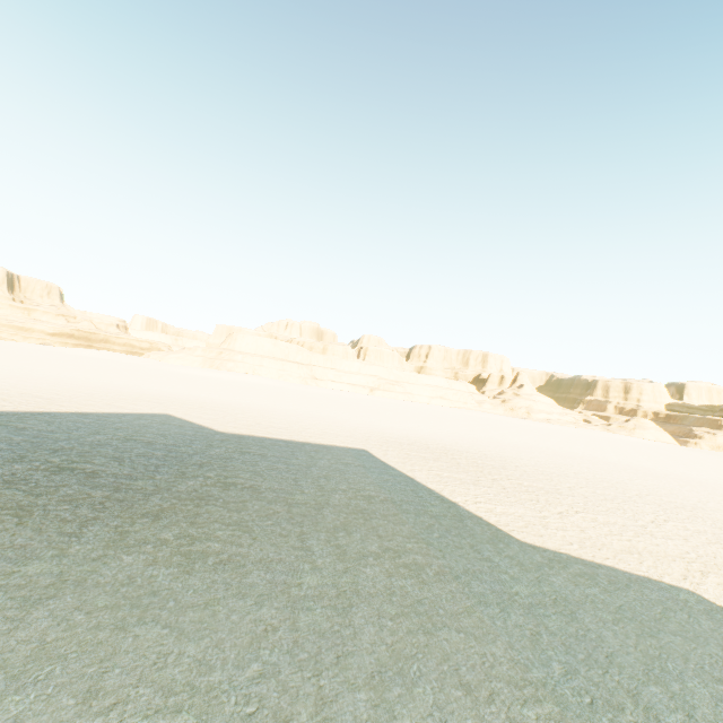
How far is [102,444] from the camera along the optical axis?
11.1 m

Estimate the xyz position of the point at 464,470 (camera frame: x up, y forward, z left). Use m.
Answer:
(-4.84, 16.05, -4.59)

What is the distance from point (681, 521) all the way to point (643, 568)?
24.0ft

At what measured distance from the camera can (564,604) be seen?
604 cm

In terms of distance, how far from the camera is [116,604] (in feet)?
14.4

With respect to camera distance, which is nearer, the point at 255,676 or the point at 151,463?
the point at 255,676

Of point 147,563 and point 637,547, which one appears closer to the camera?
point 147,563

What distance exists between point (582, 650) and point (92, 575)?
6.73m

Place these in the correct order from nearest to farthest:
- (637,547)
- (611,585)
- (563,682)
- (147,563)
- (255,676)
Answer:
1. (255,676)
2. (563,682)
3. (147,563)
4. (611,585)
5. (637,547)

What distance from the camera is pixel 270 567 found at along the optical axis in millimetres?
5750

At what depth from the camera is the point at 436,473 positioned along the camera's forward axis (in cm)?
1445

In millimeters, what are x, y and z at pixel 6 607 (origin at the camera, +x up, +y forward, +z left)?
(-2775, 4082, 4012)

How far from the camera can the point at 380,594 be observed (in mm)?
5488

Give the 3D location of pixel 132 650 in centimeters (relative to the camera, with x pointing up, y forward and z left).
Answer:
(-302, 378, 239)

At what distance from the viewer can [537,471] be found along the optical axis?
18.8 metres

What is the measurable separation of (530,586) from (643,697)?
7.36 feet

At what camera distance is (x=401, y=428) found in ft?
94.5

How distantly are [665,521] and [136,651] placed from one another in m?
16.1

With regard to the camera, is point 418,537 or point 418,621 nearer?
point 418,621

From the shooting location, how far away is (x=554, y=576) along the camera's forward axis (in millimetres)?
7027

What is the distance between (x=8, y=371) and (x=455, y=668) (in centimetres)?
3363

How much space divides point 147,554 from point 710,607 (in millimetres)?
10068

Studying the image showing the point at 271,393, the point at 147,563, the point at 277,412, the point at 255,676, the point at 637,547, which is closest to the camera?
the point at 255,676
